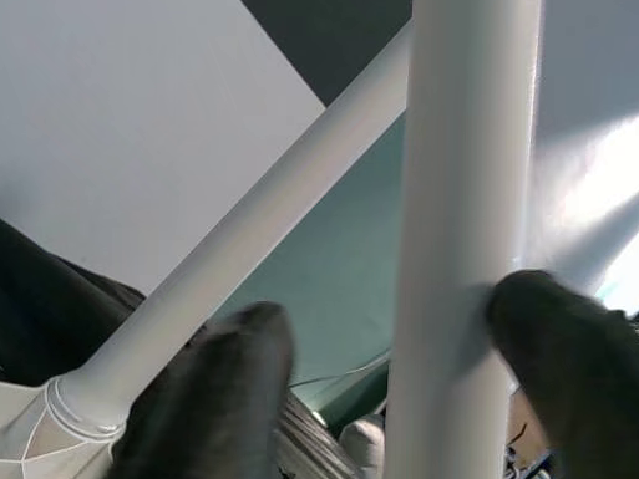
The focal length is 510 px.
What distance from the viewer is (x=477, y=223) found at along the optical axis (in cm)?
9.5

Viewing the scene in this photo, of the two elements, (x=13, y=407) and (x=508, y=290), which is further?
(x=13, y=407)

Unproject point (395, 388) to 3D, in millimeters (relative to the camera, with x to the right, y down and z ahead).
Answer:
(16, 31, 104)

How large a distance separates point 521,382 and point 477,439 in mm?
20

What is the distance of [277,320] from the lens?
10.0cm

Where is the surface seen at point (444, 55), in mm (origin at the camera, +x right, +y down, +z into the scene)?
(24, -35, 98)

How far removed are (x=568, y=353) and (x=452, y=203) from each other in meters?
0.04

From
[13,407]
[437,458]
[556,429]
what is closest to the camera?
[556,429]

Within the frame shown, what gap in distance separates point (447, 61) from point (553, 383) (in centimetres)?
6.1

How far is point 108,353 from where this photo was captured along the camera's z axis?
35.3 cm

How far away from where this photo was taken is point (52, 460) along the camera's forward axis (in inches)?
12.98

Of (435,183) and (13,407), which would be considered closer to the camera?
(435,183)

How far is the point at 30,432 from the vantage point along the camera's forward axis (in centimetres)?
33.1

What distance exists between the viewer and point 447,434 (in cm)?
9.8

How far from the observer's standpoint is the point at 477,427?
97 mm

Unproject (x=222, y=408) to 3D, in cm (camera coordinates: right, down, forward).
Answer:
(-1.3, 2.3, 6.7)

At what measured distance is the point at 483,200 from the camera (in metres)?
0.10

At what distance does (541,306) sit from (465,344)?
0.056 feet

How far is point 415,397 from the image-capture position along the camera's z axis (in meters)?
0.10

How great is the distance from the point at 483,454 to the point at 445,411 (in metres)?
0.01

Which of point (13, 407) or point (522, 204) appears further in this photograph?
point (13, 407)

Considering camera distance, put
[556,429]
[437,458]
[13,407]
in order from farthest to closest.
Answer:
[13,407]
[437,458]
[556,429]

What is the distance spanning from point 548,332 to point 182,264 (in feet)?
1.00
